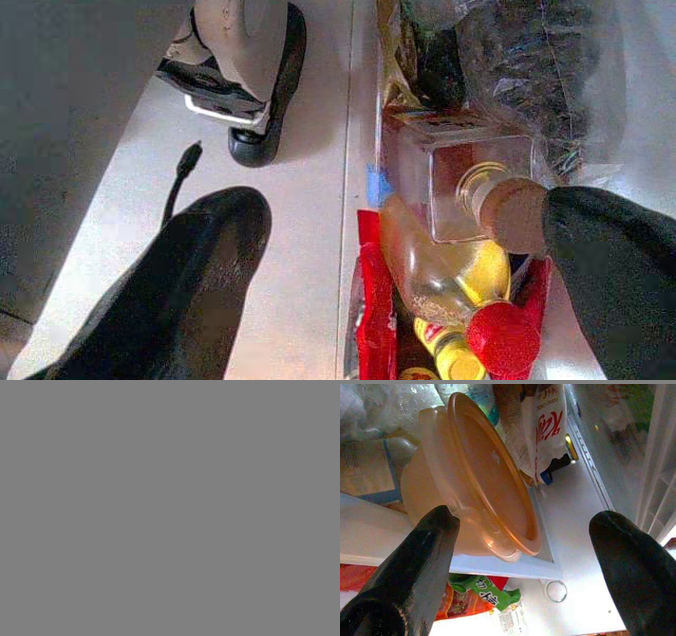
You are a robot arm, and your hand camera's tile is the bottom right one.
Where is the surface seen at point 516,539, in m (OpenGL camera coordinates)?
(0.004, -0.018, -0.125)

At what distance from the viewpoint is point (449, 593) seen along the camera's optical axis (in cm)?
41.3

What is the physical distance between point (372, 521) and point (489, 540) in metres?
0.07

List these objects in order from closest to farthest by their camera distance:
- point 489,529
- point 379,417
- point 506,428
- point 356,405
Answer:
point 489,529, point 356,405, point 379,417, point 506,428

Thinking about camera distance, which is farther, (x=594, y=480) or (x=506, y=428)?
(x=594, y=480)

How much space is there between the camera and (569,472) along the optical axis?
0.51 metres

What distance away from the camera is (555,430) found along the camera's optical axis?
35.3 cm

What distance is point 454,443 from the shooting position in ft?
0.34

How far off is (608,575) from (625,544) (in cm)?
2.0

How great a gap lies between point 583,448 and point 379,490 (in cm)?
43.2

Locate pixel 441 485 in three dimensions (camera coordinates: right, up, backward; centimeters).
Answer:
(-3.2, 1.1, -9.9)

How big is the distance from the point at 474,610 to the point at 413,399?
0.43 m

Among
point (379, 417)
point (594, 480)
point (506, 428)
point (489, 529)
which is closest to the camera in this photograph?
point (489, 529)

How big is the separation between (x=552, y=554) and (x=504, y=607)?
155mm

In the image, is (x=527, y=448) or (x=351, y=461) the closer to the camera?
(x=351, y=461)

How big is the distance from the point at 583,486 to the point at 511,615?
1.166 feet

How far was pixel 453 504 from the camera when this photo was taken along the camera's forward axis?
0.329ft

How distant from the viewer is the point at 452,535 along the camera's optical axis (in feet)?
0.28

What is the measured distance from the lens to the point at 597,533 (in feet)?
0.31

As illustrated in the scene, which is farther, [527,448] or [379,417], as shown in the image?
[527,448]

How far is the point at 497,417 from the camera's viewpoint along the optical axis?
0.785 feet

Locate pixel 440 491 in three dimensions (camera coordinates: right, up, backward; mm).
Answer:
(-32, 9, -100)

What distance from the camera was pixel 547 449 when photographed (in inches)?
14.29
